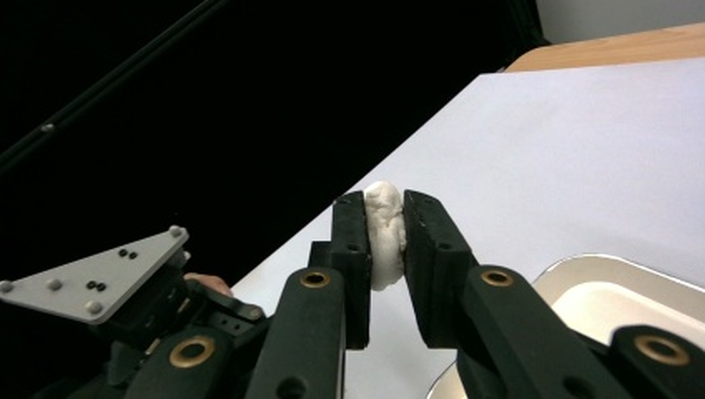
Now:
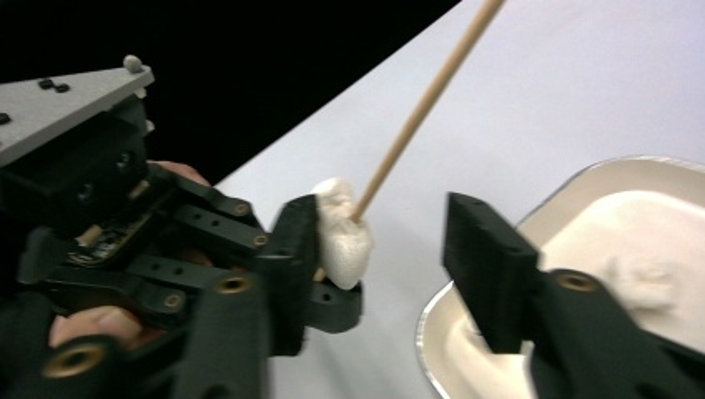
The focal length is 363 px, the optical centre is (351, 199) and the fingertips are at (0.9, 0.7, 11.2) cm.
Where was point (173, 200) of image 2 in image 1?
[206, 310]
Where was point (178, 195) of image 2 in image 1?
[209, 306]
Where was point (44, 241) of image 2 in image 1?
[121, 351]
